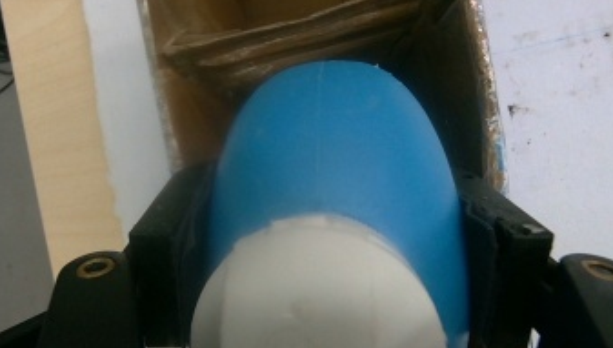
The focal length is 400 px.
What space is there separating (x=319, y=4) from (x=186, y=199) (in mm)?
239

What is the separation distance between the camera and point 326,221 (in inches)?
2.73

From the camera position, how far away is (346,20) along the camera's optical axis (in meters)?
0.15

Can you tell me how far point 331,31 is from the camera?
0.515 ft

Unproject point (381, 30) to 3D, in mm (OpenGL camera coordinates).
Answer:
(31, 60, -166)

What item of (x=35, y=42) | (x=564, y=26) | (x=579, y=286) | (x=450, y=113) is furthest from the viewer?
(x=35, y=42)

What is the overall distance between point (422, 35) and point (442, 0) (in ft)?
0.10

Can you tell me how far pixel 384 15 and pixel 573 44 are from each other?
195mm

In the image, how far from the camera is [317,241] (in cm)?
6.5

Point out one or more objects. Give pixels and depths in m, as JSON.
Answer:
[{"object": "blue-and-white bottle", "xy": [333, 219], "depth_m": 0.070}]

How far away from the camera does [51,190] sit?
0.34 metres

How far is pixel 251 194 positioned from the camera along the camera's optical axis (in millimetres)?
79

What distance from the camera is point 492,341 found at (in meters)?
0.08

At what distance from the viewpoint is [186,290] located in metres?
0.08

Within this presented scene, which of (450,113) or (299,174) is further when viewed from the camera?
(450,113)

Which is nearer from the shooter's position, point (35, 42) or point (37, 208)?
point (35, 42)

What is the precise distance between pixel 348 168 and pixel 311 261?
22 mm

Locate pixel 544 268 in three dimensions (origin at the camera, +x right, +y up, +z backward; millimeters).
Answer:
(45, -18, -78)
